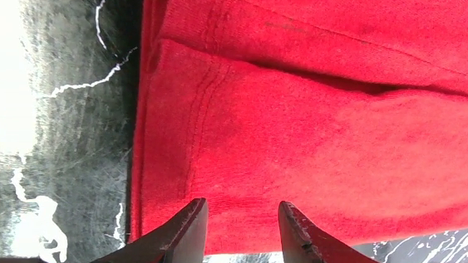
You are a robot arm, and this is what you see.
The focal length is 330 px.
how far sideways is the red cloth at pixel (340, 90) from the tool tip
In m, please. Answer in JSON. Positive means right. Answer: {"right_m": 0.044}
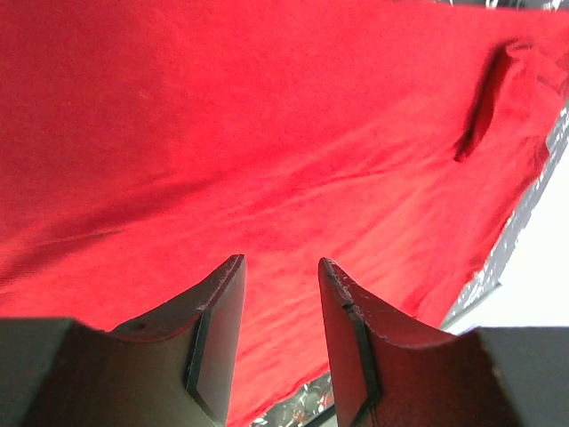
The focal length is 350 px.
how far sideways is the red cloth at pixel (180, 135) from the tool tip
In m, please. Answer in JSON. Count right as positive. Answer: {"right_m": -0.048}
